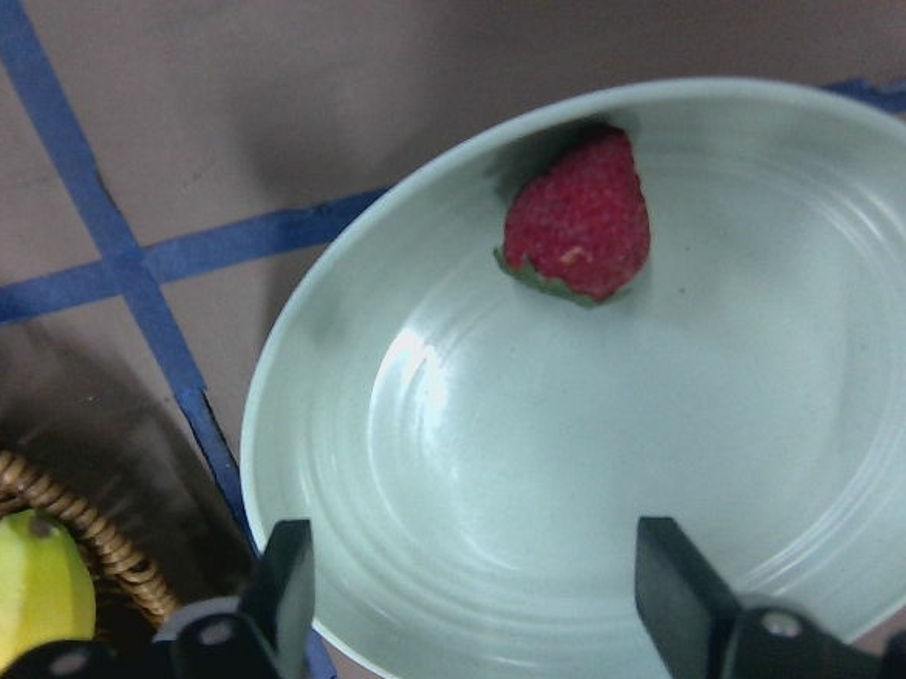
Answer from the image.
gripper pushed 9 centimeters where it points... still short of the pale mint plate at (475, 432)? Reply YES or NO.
NO
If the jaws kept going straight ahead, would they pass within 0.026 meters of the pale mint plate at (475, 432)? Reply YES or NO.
YES
